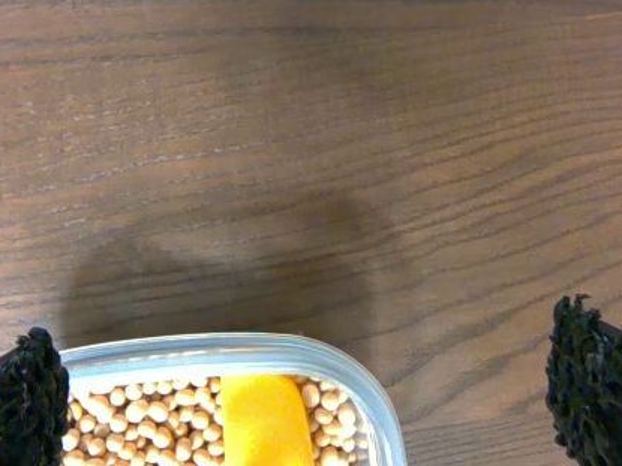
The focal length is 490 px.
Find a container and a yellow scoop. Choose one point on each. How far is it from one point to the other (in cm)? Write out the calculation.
Container: pixel (105, 366), depth ≈ 15.9 cm
Yellow scoop: pixel (264, 414), depth ≈ 17.1 cm
Difference across the image ≈ 5.6 cm
Depth difference = 17.1 - 15.9 = 1.2 cm
Total distance = sqrt(difference across the image^2 + depth difference^2) = sqrt(5.6^2 + 1.2^2) = 5.7 cm
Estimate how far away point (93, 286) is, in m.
0.229
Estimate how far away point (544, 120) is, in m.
0.244
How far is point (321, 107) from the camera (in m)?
0.237
